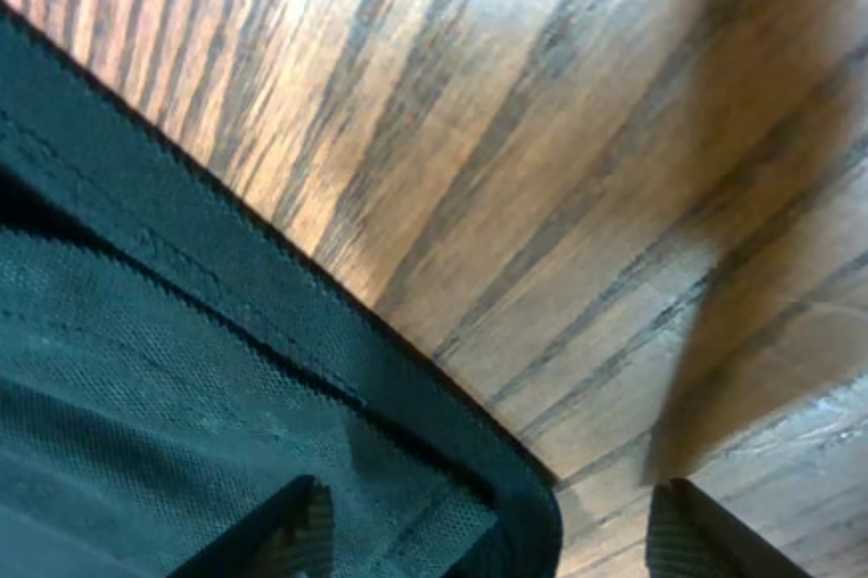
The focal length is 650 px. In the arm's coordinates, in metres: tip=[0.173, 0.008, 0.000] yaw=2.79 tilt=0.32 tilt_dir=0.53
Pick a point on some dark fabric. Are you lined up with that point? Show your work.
Dark fabric: pixel (122, 364)
Spot straight below the gripper: (499, 461)
Offset right in the image ≈ -0.061 m
Offset up in the image ≈ 0.012 m
Image right, in the arm's axes = (cos(yaw), sin(yaw)) = (cos(2.79), sin(2.79)) = (-0.939, 0.344)
Image up, in the arm's axes = (-sin(yaw), cos(yaw)) = (-0.344, -0.939)
Move = offset right · image right + offset up · image up = -0.061 · (-0.939, 0.344) + 0.012 · (-0.344, -0.939) = (0.053, -0.032) m
Goal = tip + move = (0.173, 0.008) + (0.053, -0.032) = (0.226, -0.024) m
Distance to move = √(0.053² + (-0.032)²) = 0.062 m
Lined up (within 0.02 m)? 0.062 ≥ 0.02, so no
